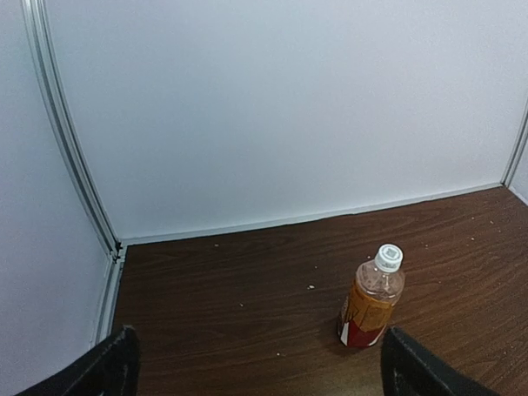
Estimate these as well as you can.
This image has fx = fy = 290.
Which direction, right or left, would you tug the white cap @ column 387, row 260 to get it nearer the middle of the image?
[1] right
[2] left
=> 2
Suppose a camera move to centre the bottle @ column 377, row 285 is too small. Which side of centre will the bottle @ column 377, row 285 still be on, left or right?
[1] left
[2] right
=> 2
